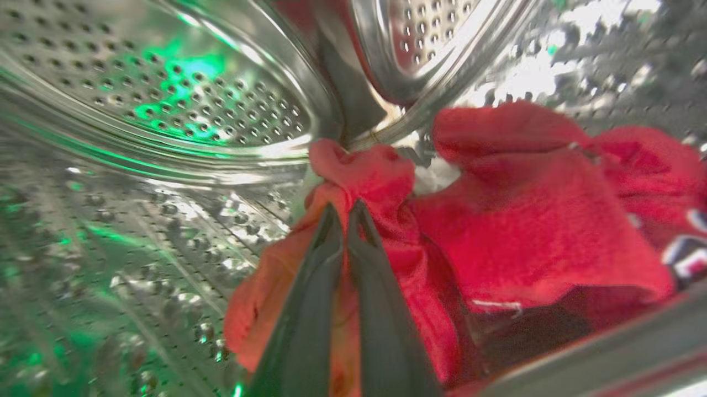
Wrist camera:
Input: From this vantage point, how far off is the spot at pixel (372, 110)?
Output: 0.356 meters
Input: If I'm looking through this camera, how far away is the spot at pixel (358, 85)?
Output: 0.323 meters
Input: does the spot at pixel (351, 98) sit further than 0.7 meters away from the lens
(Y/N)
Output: N
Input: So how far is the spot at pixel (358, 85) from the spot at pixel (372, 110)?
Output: 0.043 meters
